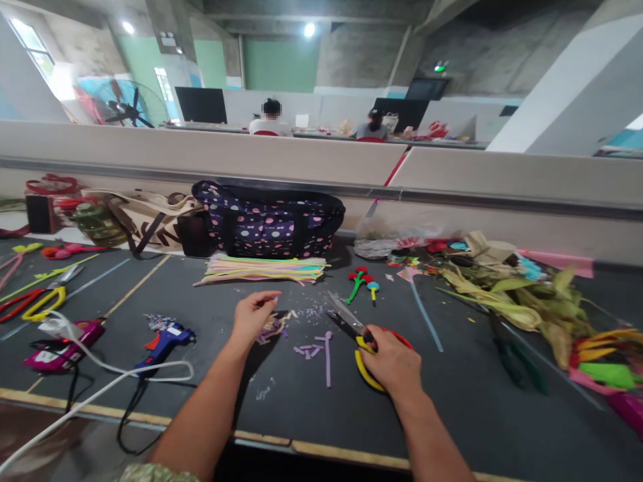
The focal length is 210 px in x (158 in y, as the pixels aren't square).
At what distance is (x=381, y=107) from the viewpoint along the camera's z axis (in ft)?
9.93

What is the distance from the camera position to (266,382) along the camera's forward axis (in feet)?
1.16

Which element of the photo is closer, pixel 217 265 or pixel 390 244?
pixel 217 265

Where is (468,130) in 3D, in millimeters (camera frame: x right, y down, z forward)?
(1909, -1948, 3174)

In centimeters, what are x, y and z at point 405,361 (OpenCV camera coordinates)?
(13.4, 26.4, 37.7)

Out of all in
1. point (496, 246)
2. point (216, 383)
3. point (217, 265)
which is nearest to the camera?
point (216, 383)

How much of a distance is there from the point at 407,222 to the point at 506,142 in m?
2.11

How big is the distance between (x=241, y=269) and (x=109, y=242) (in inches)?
19.88

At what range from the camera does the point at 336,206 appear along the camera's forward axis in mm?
553

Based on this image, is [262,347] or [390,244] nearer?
[262,347]

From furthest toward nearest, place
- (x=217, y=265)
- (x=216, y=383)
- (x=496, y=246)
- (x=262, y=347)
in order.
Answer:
(x=496, y=246), (x=217, y=265), (x=262, y=347), (x=216, y=383)

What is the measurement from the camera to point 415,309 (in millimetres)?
561

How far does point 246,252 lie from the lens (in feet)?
1.97

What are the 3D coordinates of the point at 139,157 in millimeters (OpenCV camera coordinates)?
(-476, -292, 487)

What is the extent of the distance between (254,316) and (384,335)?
0.25m

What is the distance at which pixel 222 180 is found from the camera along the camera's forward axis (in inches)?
23.12

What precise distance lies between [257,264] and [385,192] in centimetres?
42.1

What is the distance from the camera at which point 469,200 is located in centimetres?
66.3

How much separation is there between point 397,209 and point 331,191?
0.713ft

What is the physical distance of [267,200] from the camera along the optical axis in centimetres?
53.5

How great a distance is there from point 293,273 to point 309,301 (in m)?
0.10

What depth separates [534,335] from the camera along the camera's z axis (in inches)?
22.00
